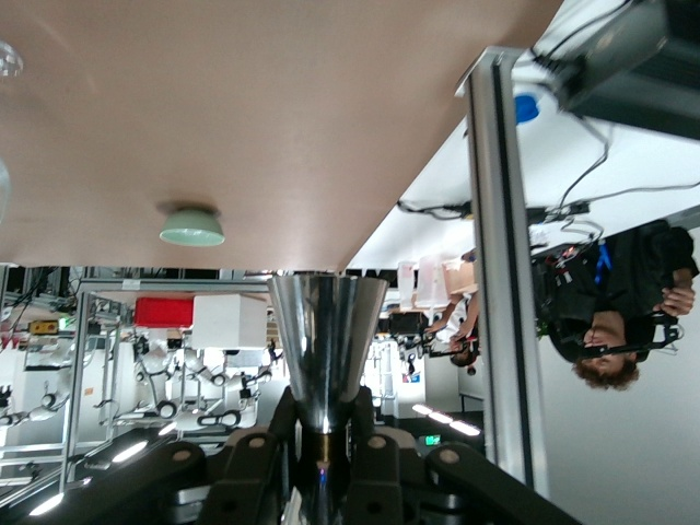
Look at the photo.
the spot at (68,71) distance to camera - 456mm.
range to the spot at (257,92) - 500mm.
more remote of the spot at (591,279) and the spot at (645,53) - The spot at (591,279).
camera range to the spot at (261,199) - 859mm.
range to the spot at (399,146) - 641mm.
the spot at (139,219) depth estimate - 975mm.
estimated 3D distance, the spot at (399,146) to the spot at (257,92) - 233mm.
